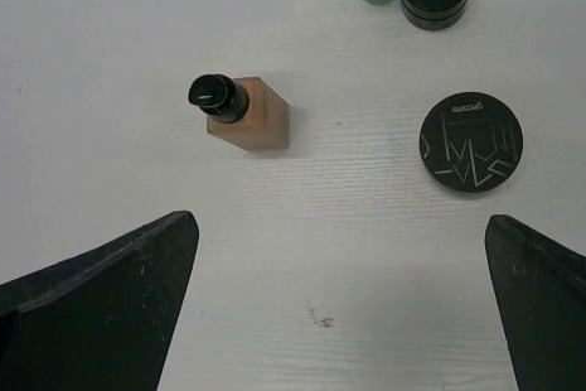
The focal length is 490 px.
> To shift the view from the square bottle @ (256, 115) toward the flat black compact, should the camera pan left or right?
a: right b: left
a
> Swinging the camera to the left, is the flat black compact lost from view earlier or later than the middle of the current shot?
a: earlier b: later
a
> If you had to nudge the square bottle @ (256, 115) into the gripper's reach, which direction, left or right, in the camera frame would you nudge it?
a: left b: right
b
